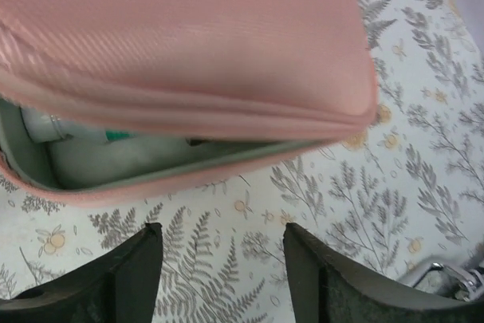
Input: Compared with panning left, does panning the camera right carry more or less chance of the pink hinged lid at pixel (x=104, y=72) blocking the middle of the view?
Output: less
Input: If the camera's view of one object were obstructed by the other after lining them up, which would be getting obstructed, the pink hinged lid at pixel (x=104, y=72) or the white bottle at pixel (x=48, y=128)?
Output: the white bottle
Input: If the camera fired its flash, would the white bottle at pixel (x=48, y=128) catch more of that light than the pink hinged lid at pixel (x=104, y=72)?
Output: no
